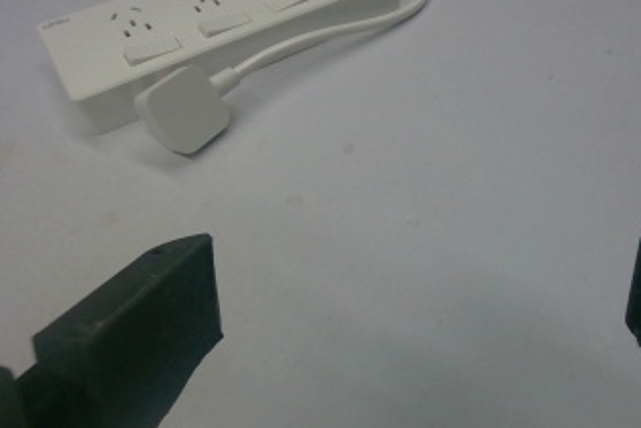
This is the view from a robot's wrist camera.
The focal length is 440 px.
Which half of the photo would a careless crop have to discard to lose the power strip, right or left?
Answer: left
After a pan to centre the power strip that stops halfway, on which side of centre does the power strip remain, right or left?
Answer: left
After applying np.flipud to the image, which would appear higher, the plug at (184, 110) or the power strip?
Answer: the plug
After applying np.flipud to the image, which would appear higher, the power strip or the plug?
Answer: the plug
